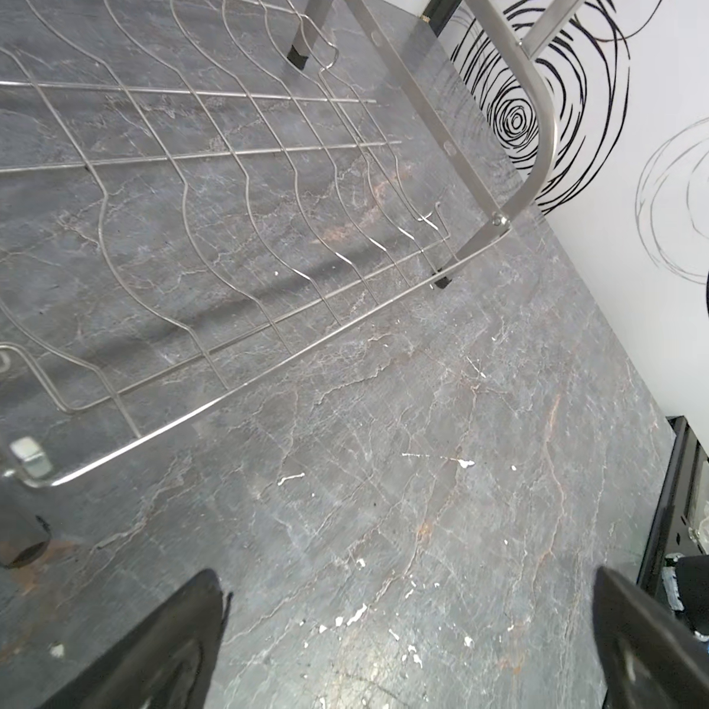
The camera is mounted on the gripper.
the dish rack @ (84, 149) target offset from fingertips: left: 17 cm; up: 9 cm; forward: 18 cm
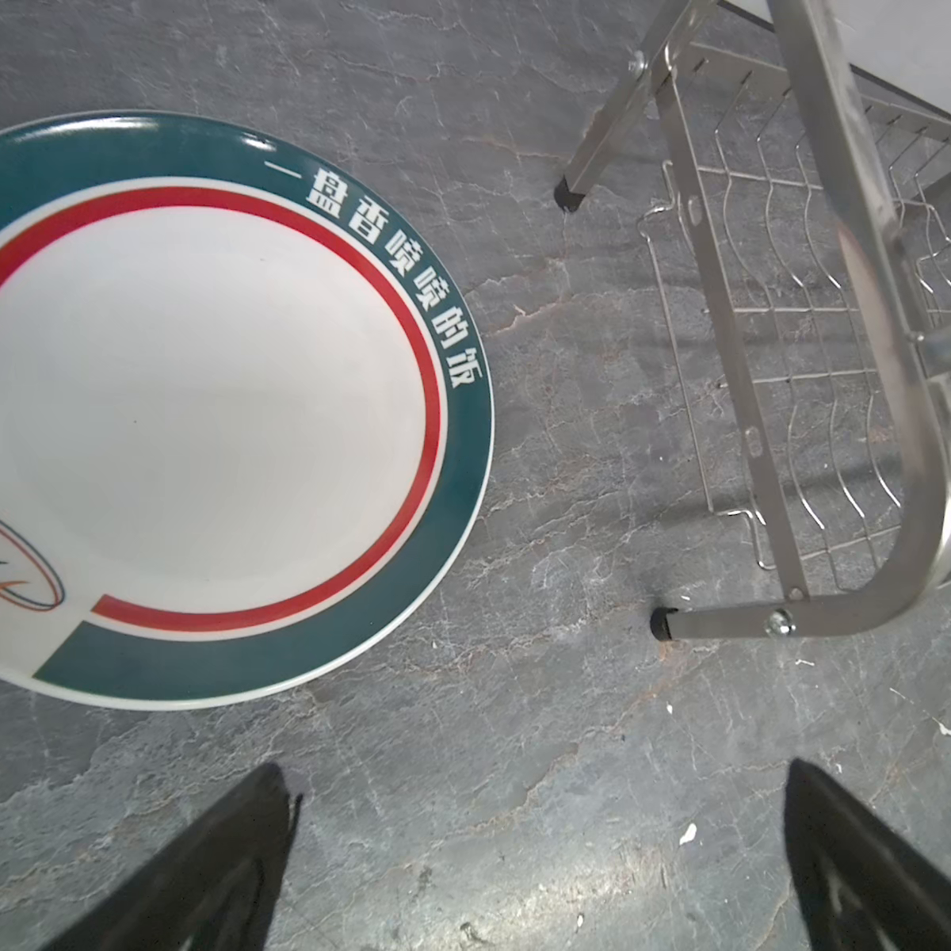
the Chinese-character plate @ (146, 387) target offset from fingertips: left: 14 cm; up: 3 cm; forward: 13 cm
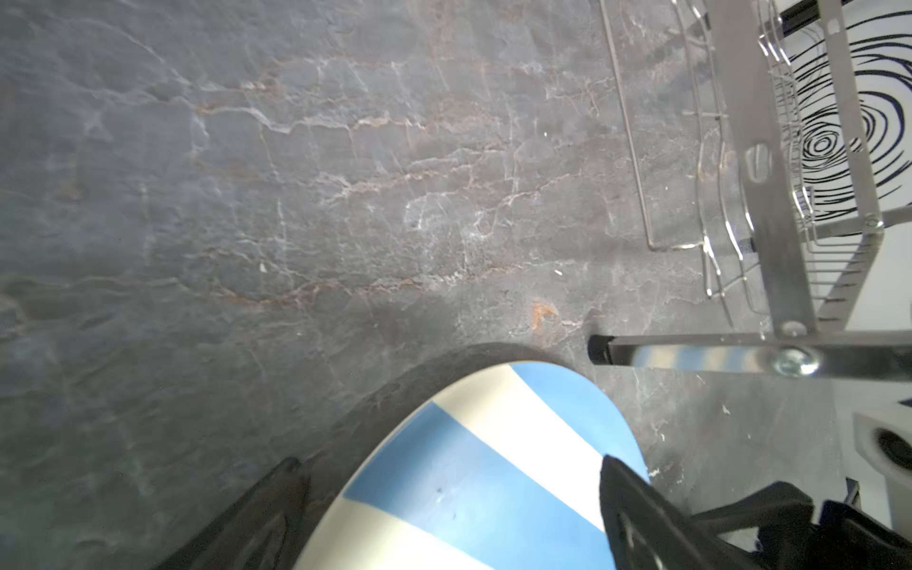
the rack leg target offset from fingertips: right: 12 cm; up: 2 cm; forward: 2 cm
